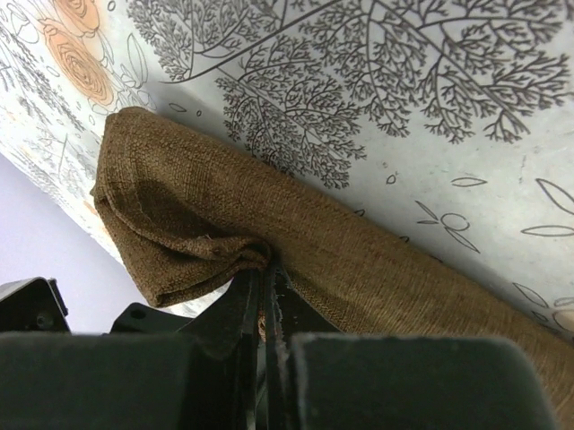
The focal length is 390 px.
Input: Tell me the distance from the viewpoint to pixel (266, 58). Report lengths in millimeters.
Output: 99 mm
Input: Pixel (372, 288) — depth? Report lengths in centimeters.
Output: 11.4 cm
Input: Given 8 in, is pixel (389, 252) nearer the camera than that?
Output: Yes
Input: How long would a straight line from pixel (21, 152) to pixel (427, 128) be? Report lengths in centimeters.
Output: 41.6 cm
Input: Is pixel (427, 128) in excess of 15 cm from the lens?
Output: No
